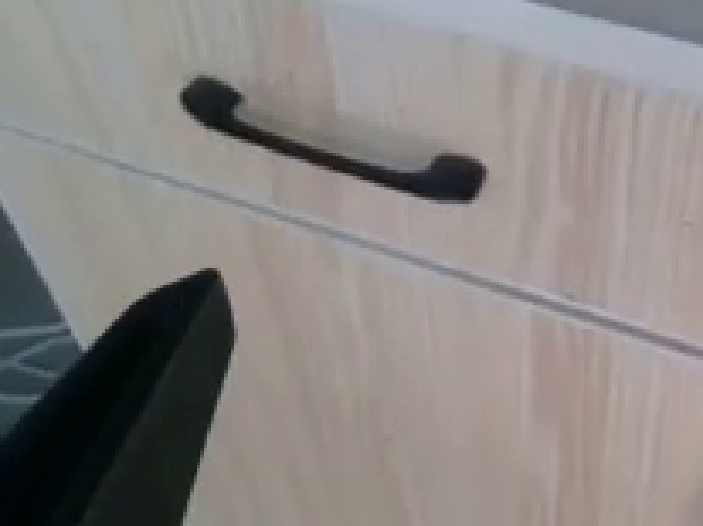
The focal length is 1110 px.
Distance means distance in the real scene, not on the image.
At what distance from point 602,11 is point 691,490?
0.265m

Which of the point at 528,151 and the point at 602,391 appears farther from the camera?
the point at 602,391

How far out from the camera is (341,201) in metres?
0.474

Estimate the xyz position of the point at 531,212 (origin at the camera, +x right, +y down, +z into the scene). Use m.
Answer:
(0.069, -0.019, 0.420)

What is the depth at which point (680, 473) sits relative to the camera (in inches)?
19.95

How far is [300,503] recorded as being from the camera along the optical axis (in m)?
0.752

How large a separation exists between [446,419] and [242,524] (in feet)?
1.018

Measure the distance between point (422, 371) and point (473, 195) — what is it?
0.154 metres

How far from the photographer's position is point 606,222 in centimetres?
40.4

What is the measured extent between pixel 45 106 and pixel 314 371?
18.0cm

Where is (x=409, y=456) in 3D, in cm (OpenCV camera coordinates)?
(3.3, 10.8, 62.0)

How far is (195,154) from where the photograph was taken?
1.636ft

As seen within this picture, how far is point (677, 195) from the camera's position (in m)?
0.377

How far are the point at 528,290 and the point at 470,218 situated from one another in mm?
42

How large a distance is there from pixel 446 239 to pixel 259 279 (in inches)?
4.88

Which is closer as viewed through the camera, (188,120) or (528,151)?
(528,151)

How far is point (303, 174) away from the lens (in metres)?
0.473

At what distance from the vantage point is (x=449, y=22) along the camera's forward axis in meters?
0.370

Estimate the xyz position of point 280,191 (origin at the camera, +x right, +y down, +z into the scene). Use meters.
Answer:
(-0.027, -0.029, 0.489)

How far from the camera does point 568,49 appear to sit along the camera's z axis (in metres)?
0.354
